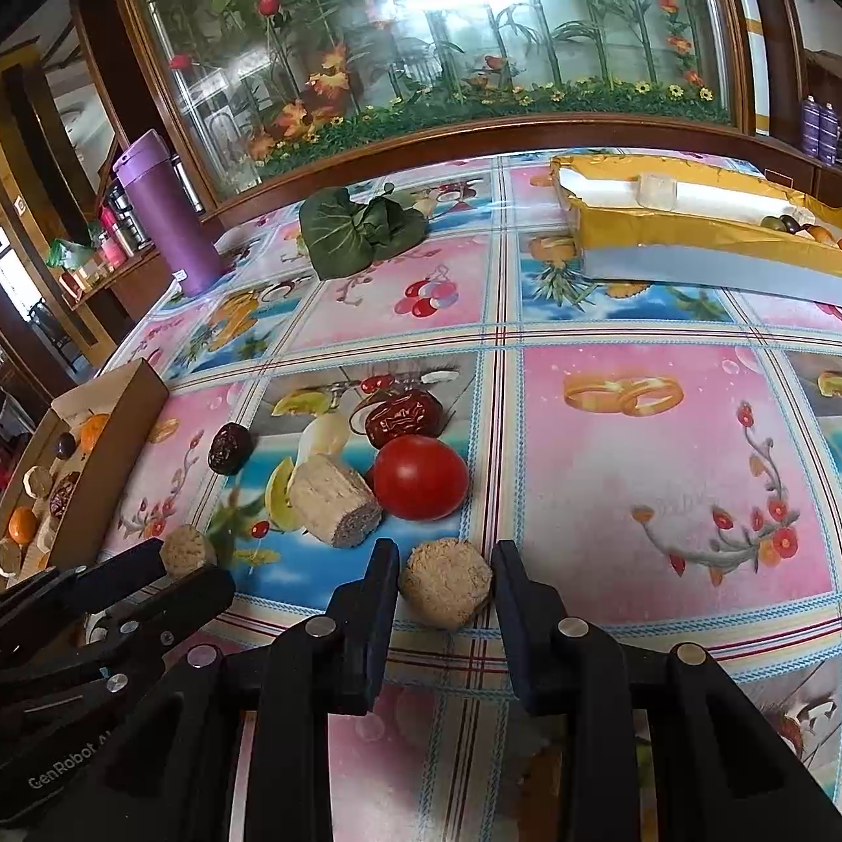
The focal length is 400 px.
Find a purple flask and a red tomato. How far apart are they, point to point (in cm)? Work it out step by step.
Purple flask: pixel (175, 232), depth: about 33.1 cm
Red tomato: pixel (420, 480), depth: about 12.6 cm
Gap across the image: about 39.4 cm
Depth gap = 33.1 - 12.6 = 20.5 cm
Straight-line distance = sqrt(gap across the image^2 + depth gap^2) = sqrt(39.4^2 + 20.5^2) = 44.4 cm
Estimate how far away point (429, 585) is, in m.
0.11
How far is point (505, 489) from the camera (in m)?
0.14
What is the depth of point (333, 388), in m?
0.20
